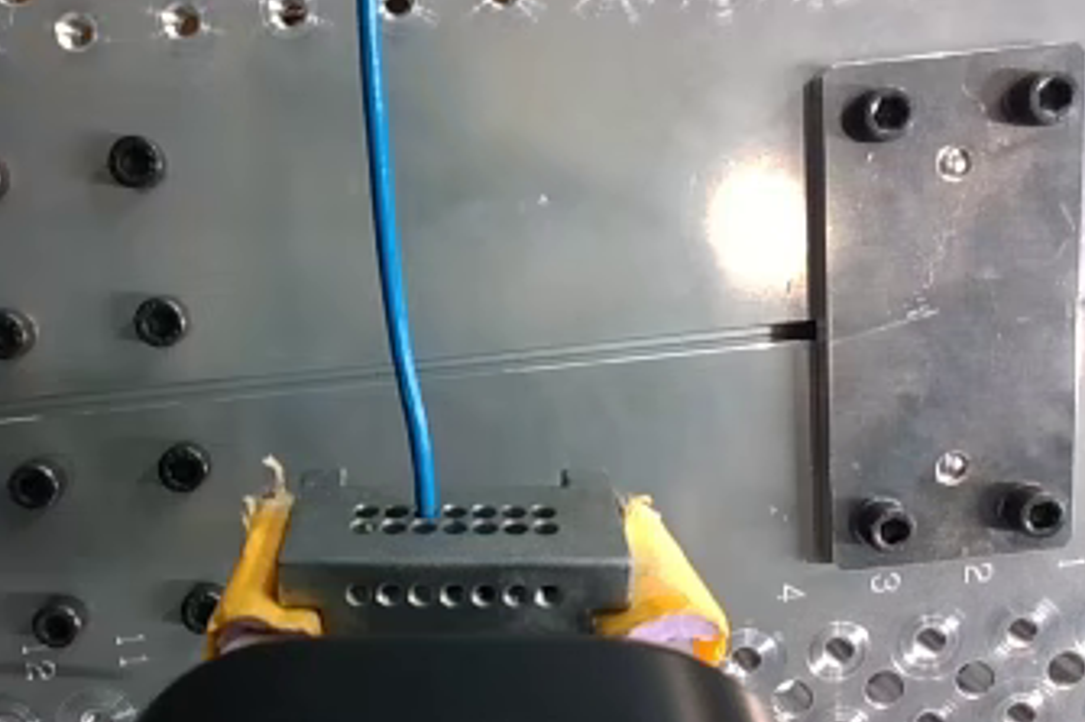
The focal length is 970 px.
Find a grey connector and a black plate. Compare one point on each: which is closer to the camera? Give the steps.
Grey connector: pixel (451, 532), depth ≈ 11.8 cm
Black plate: pixel (944, 305), depth ≈ 19.2 cm
Depths: 11.8 < 19.2
Closer to the camera: grey connector
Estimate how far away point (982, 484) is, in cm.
19.9
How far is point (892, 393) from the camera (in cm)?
19.5
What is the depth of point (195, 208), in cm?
18.9
